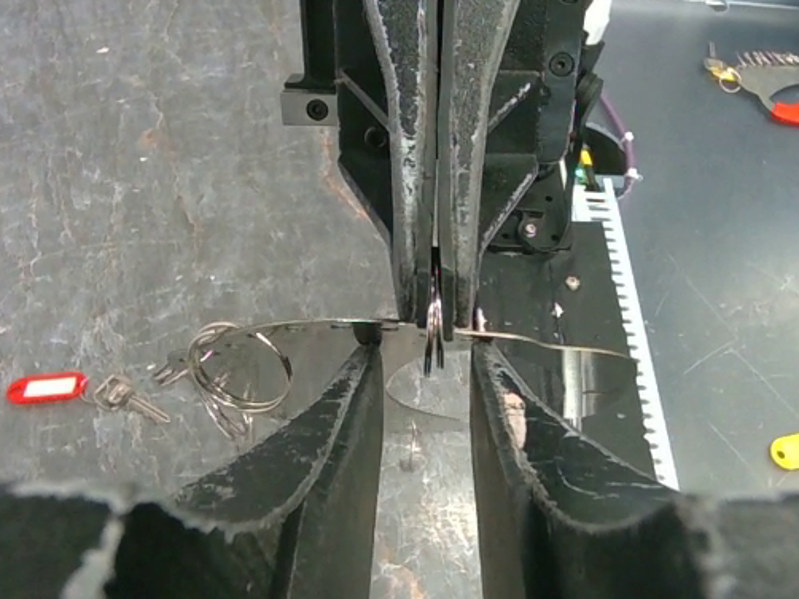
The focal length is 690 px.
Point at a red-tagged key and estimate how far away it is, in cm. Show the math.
Position in the image: (58, 387)
Endpoints: (9, 392), (87, 384)
Size in pixels = √((87 − 9)² + (392 − 384)²) = 78 px
Actual size ≈ 5.0 cm
Distance = focal length × actual size / size in pixels = 690 × 5.0 / 78 = 44.2 cm
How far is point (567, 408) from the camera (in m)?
0.479
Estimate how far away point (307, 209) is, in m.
0.554
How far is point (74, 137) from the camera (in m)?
0.570
